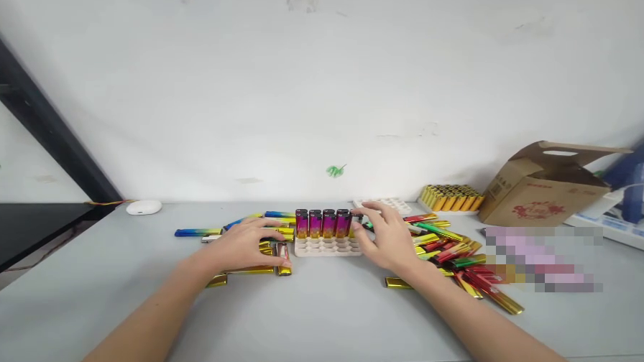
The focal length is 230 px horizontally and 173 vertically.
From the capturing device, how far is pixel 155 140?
1.468 ft

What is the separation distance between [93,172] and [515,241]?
33.35 inches

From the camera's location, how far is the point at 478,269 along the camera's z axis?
34.6cm

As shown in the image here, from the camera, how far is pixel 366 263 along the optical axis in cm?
35.2

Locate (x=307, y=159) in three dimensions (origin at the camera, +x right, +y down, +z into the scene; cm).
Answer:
(-3.0, -5.7, 49.1)

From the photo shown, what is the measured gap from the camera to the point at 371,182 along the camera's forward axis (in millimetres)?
541

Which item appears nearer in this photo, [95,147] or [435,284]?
[435,284]

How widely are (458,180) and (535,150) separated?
149 millimetres

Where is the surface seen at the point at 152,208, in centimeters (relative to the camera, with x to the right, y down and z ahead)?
(-36.3, 7.8, 47.6)

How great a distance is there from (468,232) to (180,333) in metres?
0.52

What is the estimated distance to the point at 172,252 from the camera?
1.156 ft

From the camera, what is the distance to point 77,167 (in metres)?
0.45

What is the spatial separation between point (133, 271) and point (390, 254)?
1.235ft

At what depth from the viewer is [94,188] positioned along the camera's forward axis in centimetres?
48.3

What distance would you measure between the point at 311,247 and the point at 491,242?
14.22 inches

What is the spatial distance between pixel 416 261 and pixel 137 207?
21.63 inches

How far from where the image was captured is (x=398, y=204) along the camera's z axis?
54.7cm

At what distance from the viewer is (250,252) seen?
0.30 meters

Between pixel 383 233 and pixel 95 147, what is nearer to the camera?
pixel 383 233

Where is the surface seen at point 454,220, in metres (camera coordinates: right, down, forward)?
(0.289, 0.116, 0.493)
